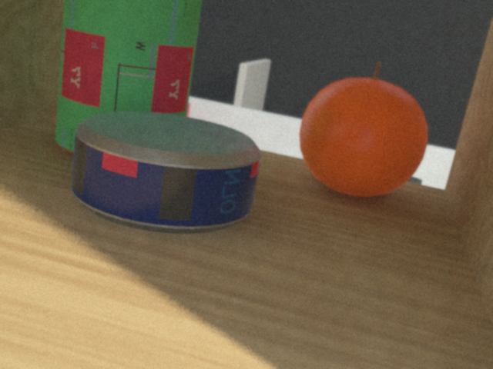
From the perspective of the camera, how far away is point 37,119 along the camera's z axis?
0.38 meters

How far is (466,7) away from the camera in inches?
106.75

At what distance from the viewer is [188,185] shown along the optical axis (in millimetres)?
225

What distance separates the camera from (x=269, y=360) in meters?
0.16

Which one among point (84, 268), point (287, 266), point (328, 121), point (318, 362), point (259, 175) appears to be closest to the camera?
point (318, 362)

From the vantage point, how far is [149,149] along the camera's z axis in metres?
0.22

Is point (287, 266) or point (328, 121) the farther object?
point (328, 121)

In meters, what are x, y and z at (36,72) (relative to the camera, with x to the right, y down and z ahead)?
(-0.137, -0.073, 0.366)

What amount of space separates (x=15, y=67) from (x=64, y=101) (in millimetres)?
62

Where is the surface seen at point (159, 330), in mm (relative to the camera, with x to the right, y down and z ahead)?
(-25, 43, 165)

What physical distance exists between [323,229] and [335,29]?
9.537ft

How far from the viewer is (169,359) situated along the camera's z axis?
15.2 centimetres

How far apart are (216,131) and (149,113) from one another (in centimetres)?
3.9

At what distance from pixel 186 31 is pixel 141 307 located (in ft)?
0.57

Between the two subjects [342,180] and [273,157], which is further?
[273,157]

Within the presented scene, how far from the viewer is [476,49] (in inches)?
107.41

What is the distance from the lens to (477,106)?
331mm

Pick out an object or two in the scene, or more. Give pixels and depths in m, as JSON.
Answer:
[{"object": "can", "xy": [164, 171], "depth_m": 0.221}]
